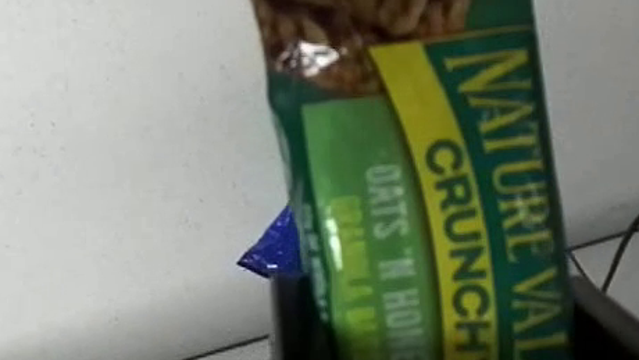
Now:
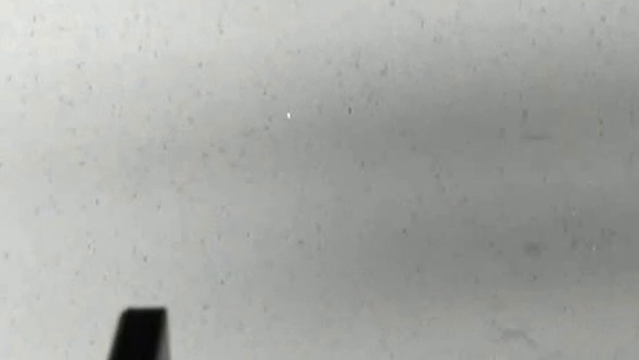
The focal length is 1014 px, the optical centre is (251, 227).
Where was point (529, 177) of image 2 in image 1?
out of view
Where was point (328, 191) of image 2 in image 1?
out of view
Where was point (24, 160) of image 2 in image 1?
out of view
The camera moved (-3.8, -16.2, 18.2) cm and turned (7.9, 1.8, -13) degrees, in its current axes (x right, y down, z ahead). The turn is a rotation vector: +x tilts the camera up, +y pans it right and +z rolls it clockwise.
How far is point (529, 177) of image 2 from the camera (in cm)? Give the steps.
Match in image 1: out of view, so can't triangulate
Estimated depth ≈ 62.2 cm
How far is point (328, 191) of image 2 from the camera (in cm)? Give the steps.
Match in image 1: out of view, so can't triangulate
Estimated depth ≈ 62.7 cm
